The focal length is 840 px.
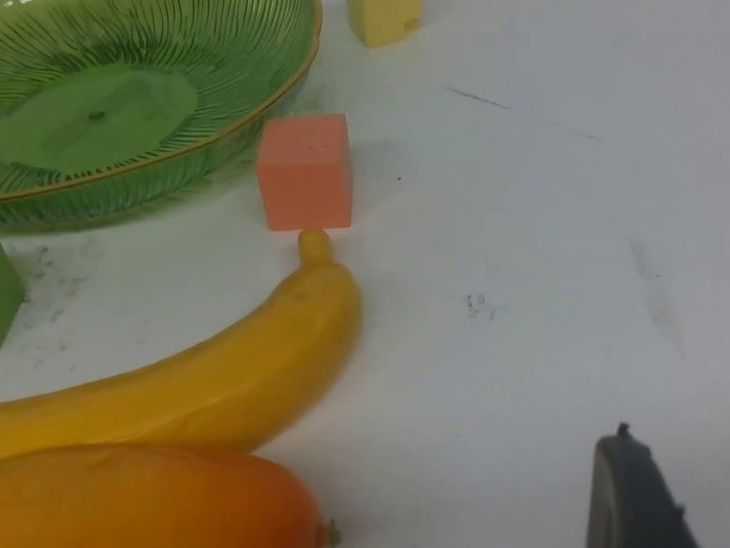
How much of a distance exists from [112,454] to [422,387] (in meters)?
0.11

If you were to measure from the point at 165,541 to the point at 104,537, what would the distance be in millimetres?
14

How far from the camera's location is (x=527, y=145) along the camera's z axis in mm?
400

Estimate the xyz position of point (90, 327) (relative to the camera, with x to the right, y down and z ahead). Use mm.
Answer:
(-107, 21, 331)

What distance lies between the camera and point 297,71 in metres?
0.39

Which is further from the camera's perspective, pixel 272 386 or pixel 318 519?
pixel 272 386

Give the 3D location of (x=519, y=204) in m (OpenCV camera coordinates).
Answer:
(0.067, -0.030, 0.366)

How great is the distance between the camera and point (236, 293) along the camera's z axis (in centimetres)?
33.9

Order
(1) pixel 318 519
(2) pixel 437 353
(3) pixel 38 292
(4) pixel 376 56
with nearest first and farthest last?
(1) pixel 318 519, (2) pixel 437 353, (3) pixel 38 292, (4) pixel 376 56

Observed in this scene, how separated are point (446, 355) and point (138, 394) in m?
0.11

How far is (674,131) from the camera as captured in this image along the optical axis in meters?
0.40

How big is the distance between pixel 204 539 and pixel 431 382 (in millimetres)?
120

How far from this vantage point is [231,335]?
27.5 cm

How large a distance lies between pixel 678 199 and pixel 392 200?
0.402 ft

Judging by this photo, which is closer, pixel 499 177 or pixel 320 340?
pixel 320 340

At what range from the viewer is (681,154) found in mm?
385

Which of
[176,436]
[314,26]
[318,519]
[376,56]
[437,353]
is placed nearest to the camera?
[318,519]

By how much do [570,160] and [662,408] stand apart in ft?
0.48

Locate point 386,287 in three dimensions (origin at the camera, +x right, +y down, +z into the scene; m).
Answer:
(0.008, 0.005, 0.333)

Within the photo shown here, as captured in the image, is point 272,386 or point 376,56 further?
point 376,56

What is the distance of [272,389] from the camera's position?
26.2 centimetres

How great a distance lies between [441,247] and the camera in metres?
0.35

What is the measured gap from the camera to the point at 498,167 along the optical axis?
0.39m
